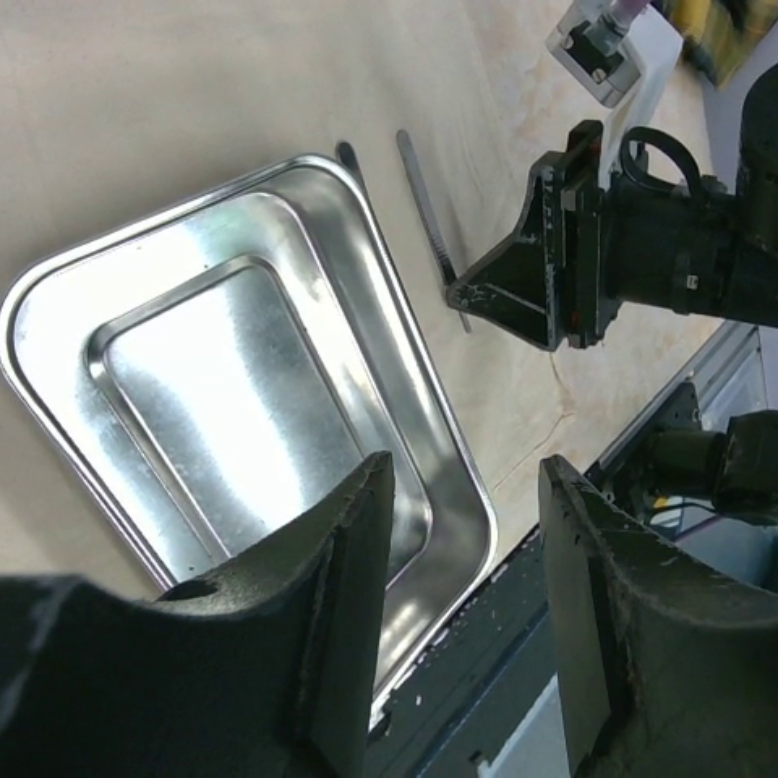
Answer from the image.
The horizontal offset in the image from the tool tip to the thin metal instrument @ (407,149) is 1.4 in to the left.
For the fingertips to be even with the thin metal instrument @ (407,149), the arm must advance 9.9 in.
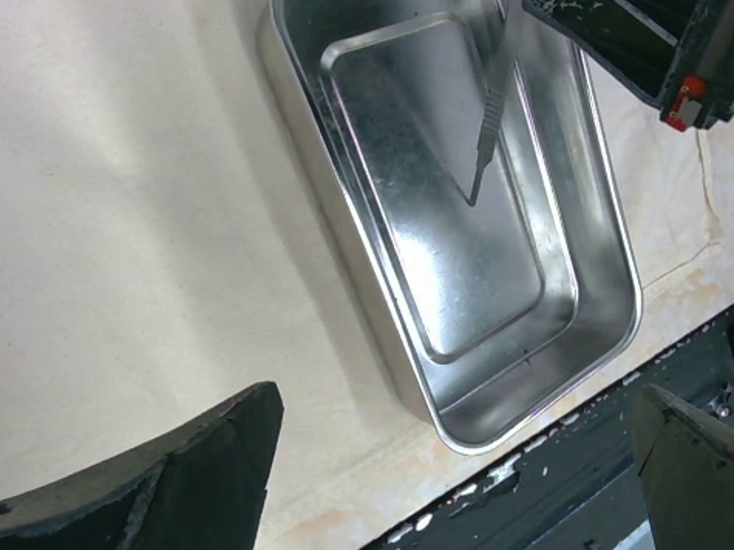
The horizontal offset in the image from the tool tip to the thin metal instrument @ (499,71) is 0.9 in to the right.
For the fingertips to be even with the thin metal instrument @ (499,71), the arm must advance 9.2 in.
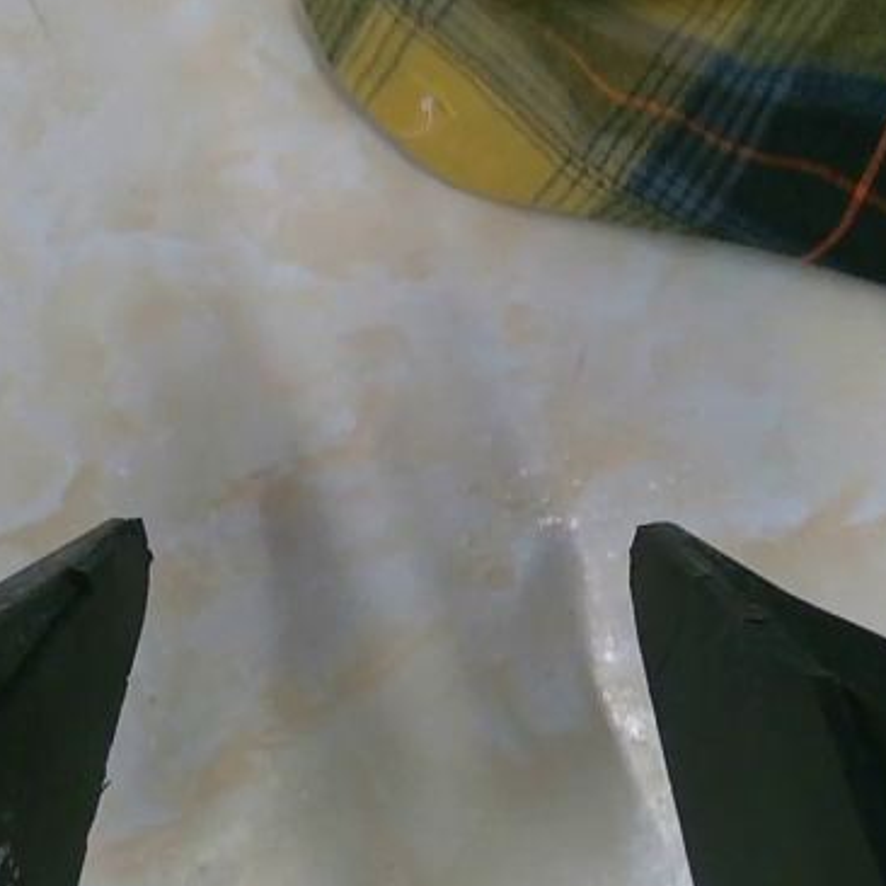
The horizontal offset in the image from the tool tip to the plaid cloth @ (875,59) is 3.7 in to the right.
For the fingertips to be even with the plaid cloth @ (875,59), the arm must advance 3.7 in.
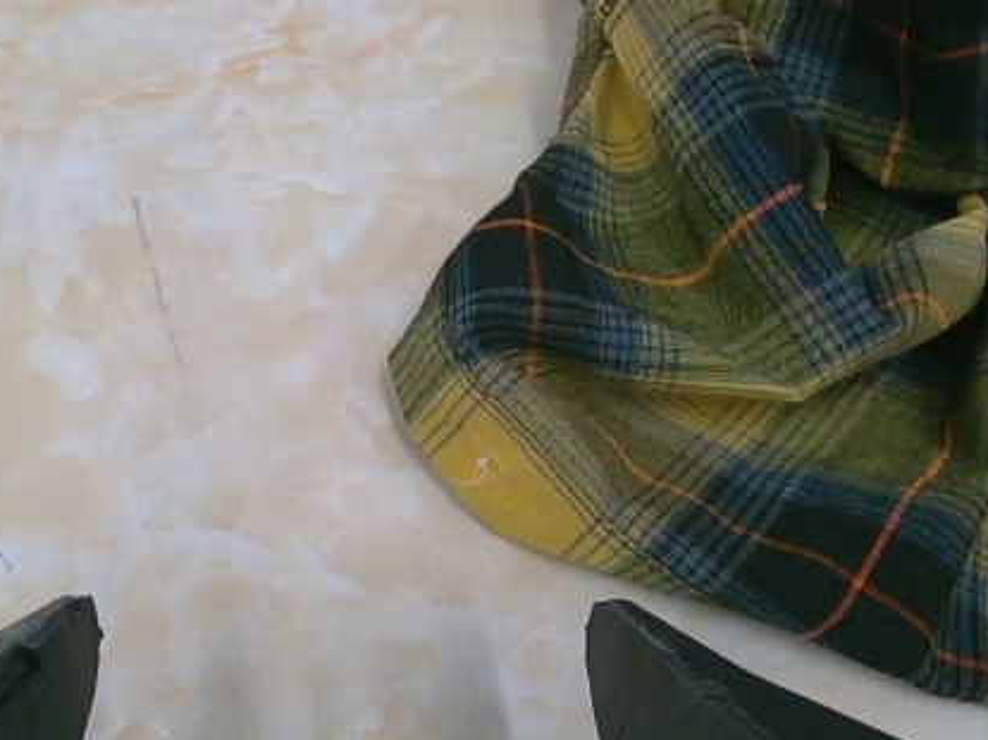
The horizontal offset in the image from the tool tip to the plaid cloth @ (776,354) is 3.9 in to the right.
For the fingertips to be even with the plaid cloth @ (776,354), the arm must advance 3.3 in.
